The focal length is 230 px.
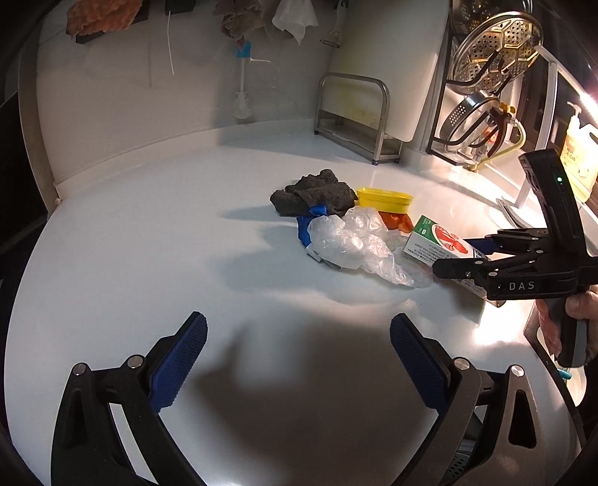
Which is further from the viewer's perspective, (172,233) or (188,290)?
(172,233)

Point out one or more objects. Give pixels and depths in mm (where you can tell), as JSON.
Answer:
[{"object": "white countertop", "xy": [142, 232], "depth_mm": 227}, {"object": "clear plastic bag", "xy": [355, 239]}, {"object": "grey rag", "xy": [314, 193], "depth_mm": 238}, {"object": "yellow lid", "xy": [385, 200], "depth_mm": 234}, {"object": "steel rack", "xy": [355, 116], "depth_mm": 403}]

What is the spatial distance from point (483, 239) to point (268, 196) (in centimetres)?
26.6

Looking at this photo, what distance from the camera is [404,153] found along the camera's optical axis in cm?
41.5

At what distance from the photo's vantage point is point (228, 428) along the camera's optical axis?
0.340ft

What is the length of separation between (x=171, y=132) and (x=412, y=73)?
1.551 ft

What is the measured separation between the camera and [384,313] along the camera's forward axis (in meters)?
0.174

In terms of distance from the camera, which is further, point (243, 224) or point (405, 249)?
point (243, 224)

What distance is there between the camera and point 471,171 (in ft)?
1.658

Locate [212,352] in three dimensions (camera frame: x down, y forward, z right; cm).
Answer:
(7.2, 14.1, -6.1)

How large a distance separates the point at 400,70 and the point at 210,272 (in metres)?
0.425

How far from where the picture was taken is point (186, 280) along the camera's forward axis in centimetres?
18.5

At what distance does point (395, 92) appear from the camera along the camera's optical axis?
30.1 centimetres

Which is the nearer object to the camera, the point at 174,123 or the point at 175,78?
the point at 175,78

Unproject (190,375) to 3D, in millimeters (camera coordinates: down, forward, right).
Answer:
(85, 126, -74)

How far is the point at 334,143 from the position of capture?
19.07 inches

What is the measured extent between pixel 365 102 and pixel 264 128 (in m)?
0.238

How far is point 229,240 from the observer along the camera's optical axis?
0.225 m
